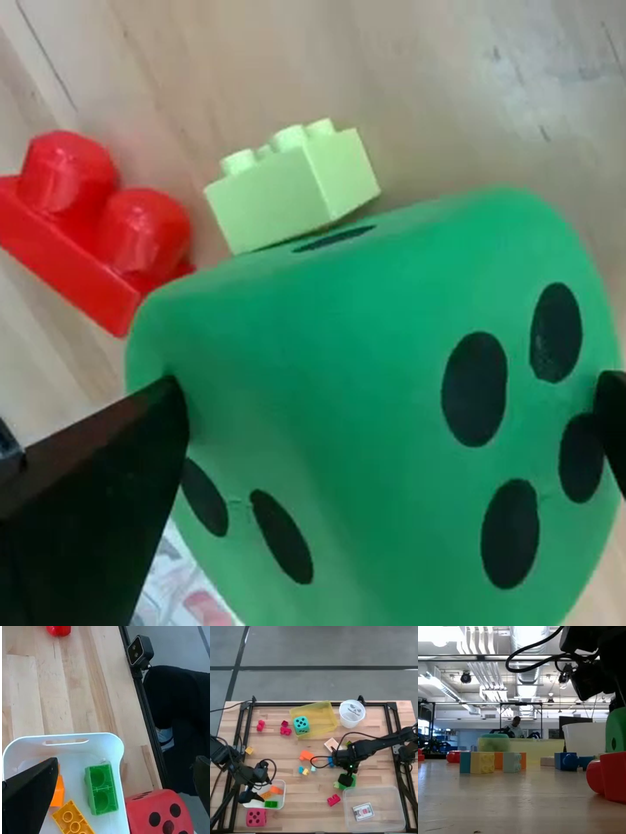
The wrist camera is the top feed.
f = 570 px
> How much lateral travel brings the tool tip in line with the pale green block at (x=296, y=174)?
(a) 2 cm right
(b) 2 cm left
(b)
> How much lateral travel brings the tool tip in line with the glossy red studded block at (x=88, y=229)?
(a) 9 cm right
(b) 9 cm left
(b)
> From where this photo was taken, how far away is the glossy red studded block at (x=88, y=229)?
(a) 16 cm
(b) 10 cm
(a)
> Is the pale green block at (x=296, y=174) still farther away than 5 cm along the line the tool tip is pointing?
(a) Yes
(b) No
(b)
